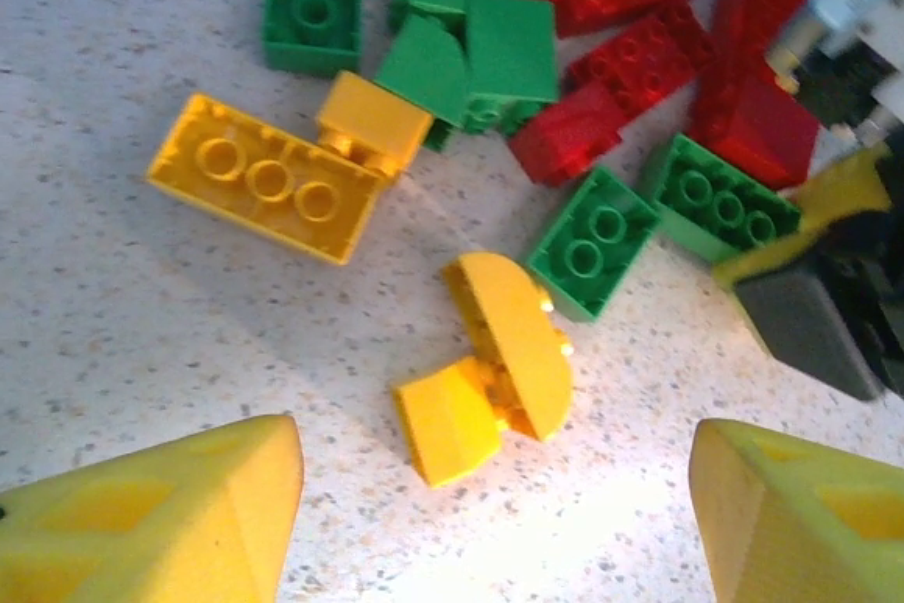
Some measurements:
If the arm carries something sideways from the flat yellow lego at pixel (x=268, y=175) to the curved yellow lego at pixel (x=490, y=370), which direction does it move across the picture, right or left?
Right.

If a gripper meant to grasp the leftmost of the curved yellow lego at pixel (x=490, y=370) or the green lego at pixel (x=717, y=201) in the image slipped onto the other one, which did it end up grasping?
The green lego.

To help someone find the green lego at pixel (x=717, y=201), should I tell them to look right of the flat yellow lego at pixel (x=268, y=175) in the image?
Yes.

